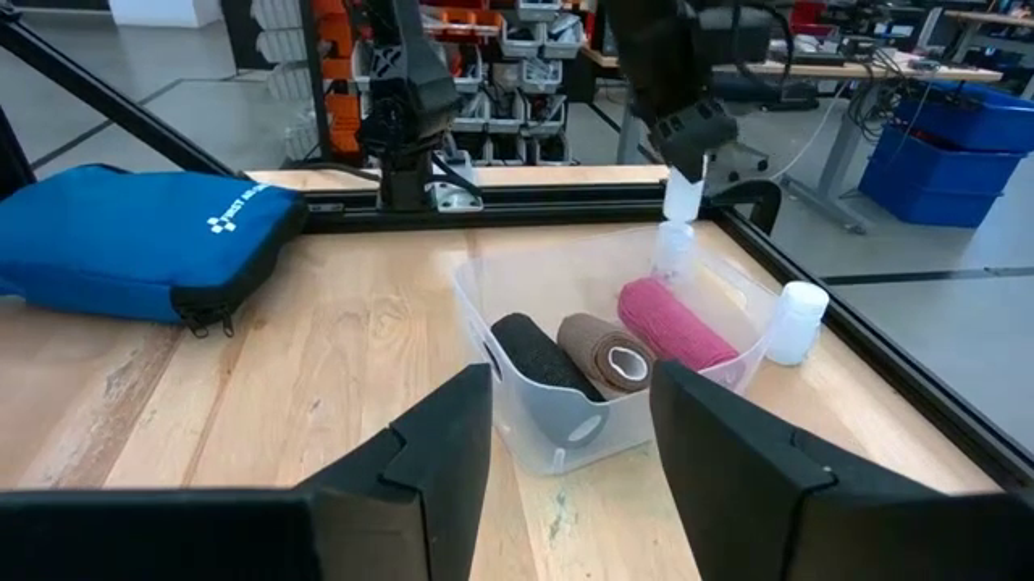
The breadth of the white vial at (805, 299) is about 1.2 inches.
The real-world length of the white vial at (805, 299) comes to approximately 2.6 inches.
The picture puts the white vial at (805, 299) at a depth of 15.3 inches.
